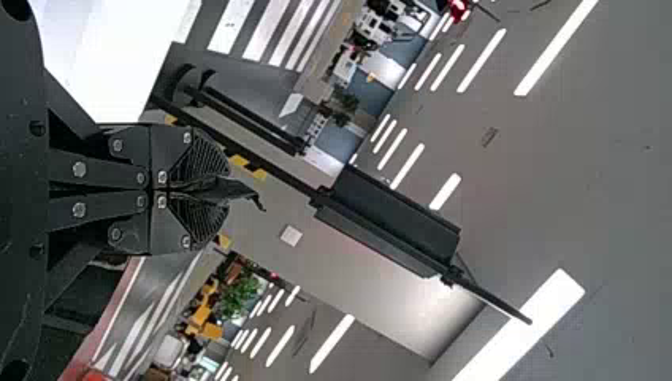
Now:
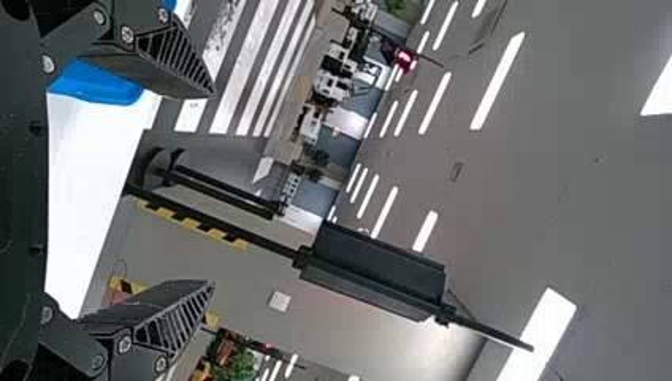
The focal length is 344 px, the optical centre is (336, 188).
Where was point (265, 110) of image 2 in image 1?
[302, 42]
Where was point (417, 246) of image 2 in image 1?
[434, 206]
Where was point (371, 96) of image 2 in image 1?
[414, 44]
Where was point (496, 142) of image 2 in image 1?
[539, 112]
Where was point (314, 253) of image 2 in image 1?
[332, 195]
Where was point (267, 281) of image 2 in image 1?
[281, 215]
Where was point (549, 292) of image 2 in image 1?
[559, 273]
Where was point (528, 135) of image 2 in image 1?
[576, 110]
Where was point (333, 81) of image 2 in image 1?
[376, 22]
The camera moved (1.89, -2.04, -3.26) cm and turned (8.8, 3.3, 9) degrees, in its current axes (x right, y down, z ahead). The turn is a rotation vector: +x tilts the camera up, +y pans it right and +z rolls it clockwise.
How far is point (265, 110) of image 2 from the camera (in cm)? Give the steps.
In image 1: (302, 42)
Lens distortion: small
Without the rotation = (302, 42) rotated by (-8.8, -3.3, -9) degrees = (267, 108)
Disparity in x = 267 − 265 = 2 px, too small to triangulate
Depth by eye ≈ 450.0 cm
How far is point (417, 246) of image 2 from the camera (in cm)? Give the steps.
In image 1: (434, 206)
Lens distortion: small
Without the rotation = (434, 206) rotated by (-8.8, -3.3, -9) degrees = (420, 245)
Disparity in x = 420 − 417 = 3 px, too small to triangulate
Depth by eye ≈ 422.3 cm
